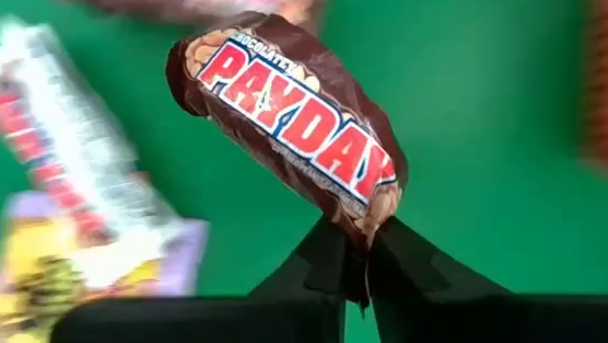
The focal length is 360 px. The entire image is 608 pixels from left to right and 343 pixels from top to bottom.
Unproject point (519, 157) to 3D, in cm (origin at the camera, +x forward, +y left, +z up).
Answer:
(16.0, -10.0, 0.7)

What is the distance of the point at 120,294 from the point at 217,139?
0.073m

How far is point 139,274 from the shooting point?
14.7cm

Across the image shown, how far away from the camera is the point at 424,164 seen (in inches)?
6.30

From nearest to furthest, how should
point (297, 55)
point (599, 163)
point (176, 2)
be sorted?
point (297, 55) → point (176, 2) → point (599, 163)

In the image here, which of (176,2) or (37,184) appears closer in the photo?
(176,2)

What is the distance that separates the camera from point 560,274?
0.550ft

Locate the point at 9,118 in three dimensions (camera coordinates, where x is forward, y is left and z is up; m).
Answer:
(0.136, 0.111, 0.020)

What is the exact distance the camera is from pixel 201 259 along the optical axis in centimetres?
16.5

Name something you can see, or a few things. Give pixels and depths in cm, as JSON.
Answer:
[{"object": "dark brown PayDay bar", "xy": [290, 124], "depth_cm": 8.5}]

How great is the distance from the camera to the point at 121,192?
0.138m

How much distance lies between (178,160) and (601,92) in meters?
0.184

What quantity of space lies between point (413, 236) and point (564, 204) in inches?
5.04

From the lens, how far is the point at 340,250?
0.075 metres

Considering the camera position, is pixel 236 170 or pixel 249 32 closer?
pixel 249 32

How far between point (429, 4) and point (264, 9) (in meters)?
0.073

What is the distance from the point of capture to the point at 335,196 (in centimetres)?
8.4

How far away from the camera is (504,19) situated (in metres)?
0.150
